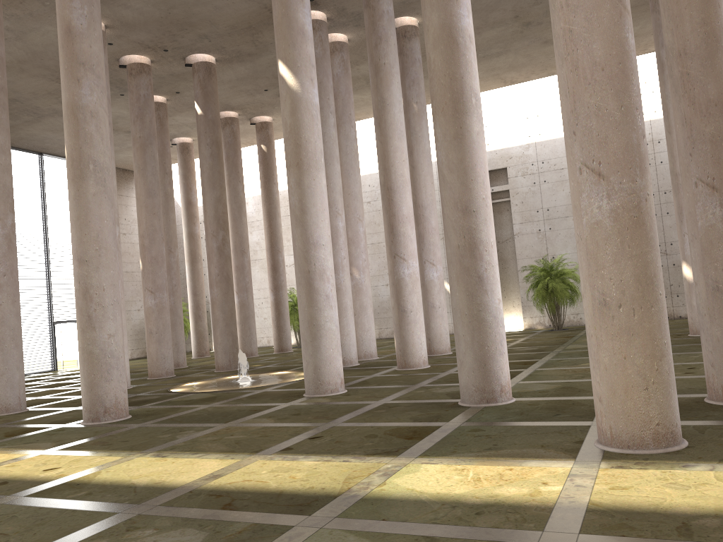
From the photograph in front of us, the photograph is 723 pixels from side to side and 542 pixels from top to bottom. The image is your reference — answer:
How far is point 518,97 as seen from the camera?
28.1 m

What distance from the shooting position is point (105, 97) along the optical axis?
1207 centimetres

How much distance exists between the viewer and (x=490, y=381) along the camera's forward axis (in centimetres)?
949

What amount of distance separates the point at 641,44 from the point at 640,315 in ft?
69.0

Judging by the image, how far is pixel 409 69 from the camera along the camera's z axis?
1946cm

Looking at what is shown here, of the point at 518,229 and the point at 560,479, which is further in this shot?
the point at 518,229

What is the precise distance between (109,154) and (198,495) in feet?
26.7

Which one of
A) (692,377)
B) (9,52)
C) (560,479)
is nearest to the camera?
(560,479)

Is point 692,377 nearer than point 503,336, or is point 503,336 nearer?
point 503,336

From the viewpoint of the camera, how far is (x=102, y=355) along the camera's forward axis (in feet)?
37.4

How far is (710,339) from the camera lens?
810cm

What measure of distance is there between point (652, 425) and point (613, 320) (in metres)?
1.07

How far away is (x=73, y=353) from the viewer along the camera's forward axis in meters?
40.0

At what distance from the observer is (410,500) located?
5.29m

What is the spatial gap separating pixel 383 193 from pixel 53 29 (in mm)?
10993

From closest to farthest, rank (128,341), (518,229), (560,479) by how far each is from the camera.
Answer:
(560,479) → (518,229) → (128,341)

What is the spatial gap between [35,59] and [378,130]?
1196cm

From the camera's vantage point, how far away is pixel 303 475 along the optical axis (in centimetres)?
641

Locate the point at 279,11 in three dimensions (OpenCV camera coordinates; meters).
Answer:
(-1.68, -5.30, 12.78)

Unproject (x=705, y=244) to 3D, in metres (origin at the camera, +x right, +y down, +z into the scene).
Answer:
(4.44, -0.34, 8.08)

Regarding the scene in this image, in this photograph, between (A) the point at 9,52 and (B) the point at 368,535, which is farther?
(A) the point at 9,52

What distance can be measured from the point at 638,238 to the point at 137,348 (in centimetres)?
3205

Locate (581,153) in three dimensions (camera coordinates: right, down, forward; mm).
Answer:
(2255, -1205, 6420)
